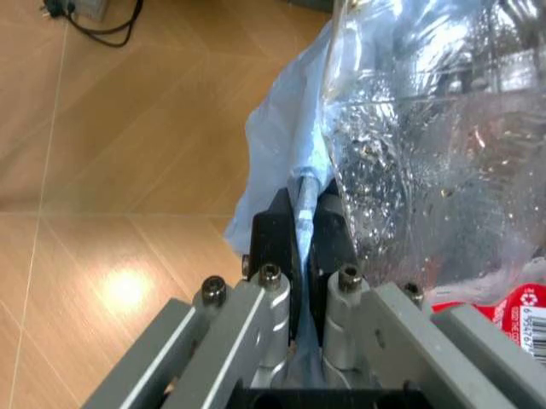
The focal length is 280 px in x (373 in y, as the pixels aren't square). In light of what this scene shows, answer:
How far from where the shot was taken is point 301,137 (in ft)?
0.338

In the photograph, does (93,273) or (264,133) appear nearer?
(264,133)

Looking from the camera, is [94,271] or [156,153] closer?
[94,271]

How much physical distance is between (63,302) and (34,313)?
5.7 centimetres

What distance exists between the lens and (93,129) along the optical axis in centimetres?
72.4

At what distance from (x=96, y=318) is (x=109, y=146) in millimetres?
328

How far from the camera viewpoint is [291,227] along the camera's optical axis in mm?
94

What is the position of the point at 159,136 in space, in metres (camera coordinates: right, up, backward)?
(-0.308, 0.146, -0.758)

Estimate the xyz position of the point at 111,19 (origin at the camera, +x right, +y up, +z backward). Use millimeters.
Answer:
(-467, 414, -797)

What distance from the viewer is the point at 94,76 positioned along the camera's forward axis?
0.752 metres

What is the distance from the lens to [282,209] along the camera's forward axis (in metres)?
0.101

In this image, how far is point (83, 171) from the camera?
696 mm

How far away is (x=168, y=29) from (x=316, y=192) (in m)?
0.899

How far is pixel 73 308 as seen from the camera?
2.075ft

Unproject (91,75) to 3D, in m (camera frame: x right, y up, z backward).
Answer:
(-0.493, 0.273, -0.751)

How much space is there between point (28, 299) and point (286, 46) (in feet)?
2.876

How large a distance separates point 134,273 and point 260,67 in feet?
1.923

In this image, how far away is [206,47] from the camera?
85.0cm

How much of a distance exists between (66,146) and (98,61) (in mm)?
205

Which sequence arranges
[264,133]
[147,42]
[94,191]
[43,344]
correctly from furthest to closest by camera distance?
[147,42], [94,191], [43,344], [264,133]

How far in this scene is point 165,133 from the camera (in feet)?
2.507

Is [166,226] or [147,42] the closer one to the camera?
[166,226]

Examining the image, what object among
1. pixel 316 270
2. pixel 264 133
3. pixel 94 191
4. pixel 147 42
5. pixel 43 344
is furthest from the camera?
pixel 147 42
